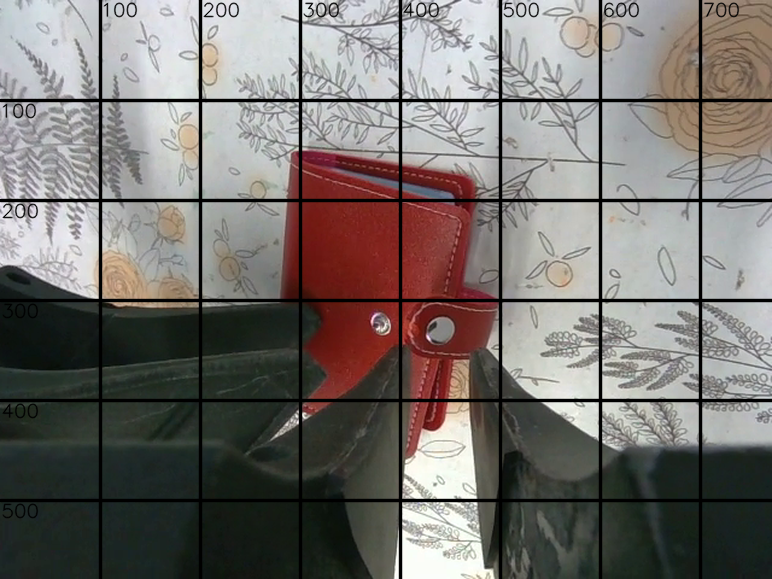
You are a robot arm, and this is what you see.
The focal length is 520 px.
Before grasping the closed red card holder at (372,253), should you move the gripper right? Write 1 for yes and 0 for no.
0
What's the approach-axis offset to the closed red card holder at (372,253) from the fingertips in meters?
0.052
